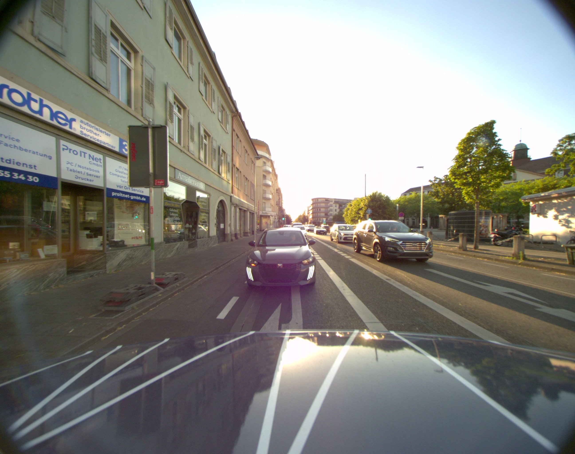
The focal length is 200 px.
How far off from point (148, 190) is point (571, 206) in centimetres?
2443

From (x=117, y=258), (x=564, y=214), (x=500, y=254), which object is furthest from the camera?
(x=564, y=214)

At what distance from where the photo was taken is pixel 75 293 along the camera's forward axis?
444cm

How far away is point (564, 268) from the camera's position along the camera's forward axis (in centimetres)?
765

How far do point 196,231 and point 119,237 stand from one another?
20.0 feet

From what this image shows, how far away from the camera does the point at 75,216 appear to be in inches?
215

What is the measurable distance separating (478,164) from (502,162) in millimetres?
1424

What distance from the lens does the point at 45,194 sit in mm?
4169

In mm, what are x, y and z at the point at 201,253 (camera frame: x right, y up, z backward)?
(-4528, -1274, -10453)

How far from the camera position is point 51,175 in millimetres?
4278

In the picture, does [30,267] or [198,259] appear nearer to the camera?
[30,267]

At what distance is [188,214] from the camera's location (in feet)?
43.8

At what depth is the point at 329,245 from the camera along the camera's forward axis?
610 inches

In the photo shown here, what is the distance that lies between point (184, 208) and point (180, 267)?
190 inches

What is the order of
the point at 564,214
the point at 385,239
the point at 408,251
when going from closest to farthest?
the point at 408,251 < the point at 385,239 < the point at 564,214

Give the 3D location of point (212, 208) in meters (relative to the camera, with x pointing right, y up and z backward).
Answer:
(-4.91, 1.34, -13.06)

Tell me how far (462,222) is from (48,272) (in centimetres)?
2395

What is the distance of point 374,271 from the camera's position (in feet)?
23.0

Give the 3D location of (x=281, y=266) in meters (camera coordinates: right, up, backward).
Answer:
(-0.17, -0.85, -4.62)

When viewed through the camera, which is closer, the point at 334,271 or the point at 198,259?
the point at 334,271

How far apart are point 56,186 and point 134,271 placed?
3057 millimetres

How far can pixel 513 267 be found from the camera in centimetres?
843

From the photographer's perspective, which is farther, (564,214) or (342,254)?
(564,214)
